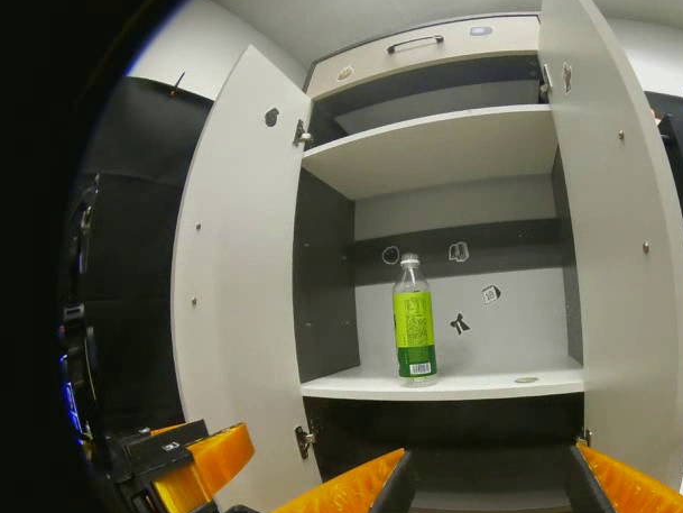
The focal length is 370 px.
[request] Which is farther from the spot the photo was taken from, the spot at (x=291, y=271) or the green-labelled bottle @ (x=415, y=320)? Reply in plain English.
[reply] The spot at (x=291, y=271) sits farther back.
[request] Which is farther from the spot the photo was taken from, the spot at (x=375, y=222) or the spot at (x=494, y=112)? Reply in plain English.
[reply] The spot at (x=375, y=222) sits farther back.
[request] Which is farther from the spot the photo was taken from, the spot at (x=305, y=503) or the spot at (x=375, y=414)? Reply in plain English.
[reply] The spot at (x=375, y=414) sits farther back.
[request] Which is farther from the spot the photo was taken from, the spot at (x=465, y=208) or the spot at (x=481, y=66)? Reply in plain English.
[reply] The spot at (x=465, y=208) sits farther back.
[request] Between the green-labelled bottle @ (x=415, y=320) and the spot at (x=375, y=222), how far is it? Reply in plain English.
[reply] About 45.0 cm.
